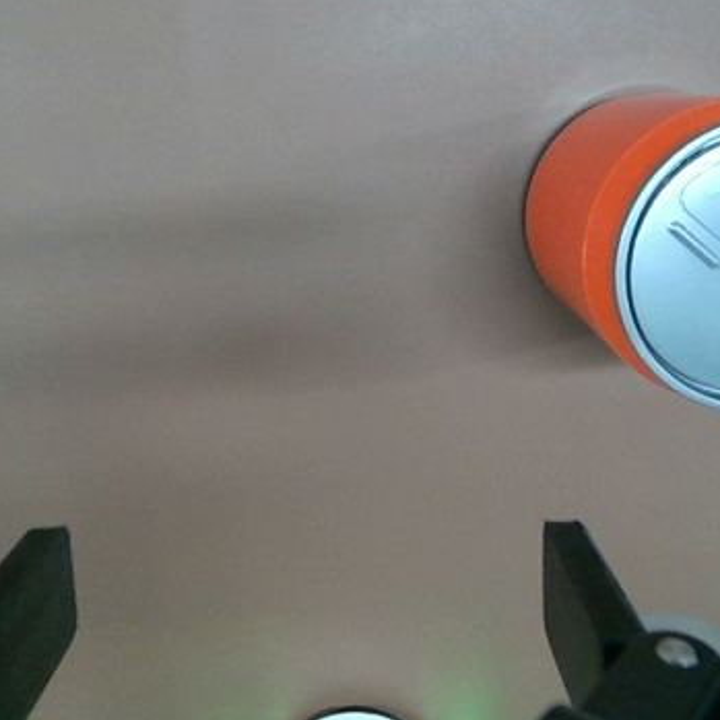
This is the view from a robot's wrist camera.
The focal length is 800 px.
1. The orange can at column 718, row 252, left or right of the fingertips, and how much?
Right by 20.4 centimeters.
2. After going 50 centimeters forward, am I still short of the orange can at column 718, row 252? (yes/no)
No.
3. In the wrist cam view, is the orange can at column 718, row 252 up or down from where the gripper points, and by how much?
Up by 2.5 centimeters.
